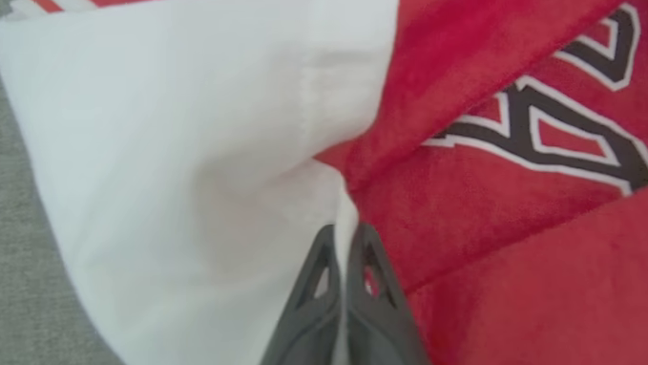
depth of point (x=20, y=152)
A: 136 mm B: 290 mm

A

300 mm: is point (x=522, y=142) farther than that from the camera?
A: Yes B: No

B

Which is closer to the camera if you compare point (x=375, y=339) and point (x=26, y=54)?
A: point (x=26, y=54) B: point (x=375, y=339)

B

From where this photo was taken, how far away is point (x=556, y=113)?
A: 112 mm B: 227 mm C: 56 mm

A

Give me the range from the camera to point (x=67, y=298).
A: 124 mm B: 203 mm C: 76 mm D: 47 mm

A

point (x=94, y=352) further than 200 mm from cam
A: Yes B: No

B

